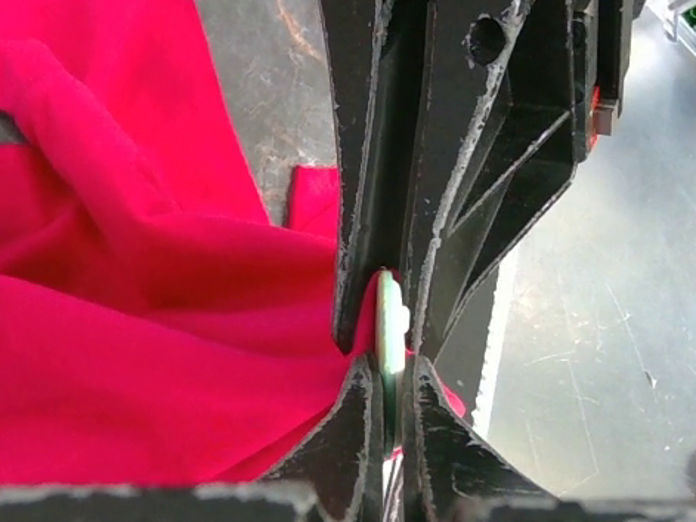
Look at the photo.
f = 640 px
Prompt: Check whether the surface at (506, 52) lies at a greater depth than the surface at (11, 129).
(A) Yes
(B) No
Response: B

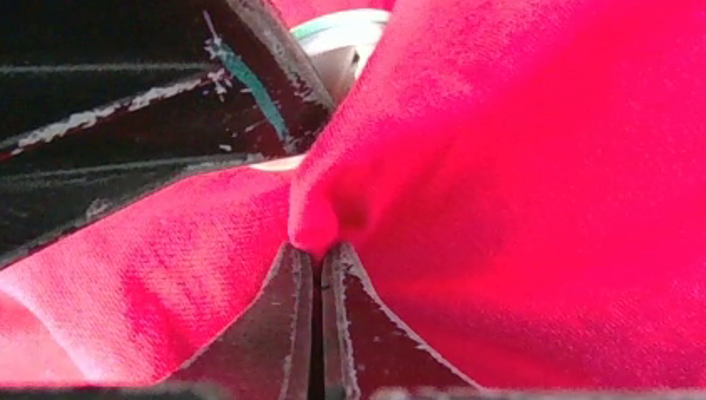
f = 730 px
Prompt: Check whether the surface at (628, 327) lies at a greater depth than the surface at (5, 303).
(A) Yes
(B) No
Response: B

